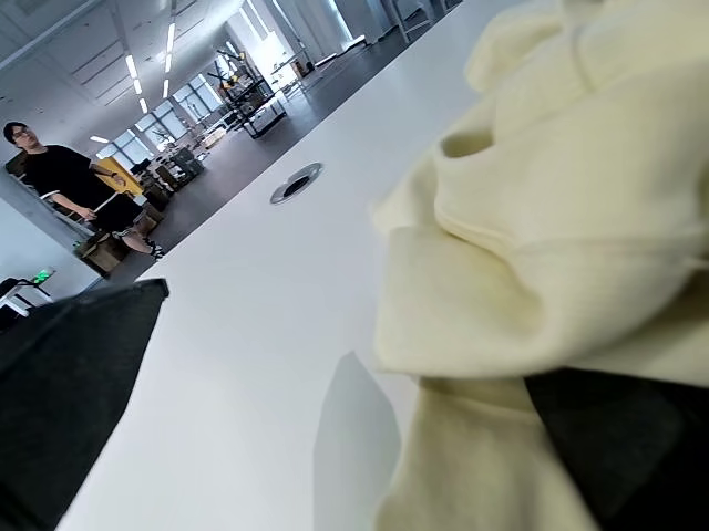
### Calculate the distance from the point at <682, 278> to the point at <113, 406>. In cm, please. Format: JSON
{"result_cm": 12.1}

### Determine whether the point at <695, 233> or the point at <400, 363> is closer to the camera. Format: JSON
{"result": "point at <695, 233>"}

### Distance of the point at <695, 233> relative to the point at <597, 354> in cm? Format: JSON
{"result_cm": 3.1}

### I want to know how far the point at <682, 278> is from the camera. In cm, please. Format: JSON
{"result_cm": 6.6}

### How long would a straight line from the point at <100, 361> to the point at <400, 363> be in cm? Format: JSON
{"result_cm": 7.0}

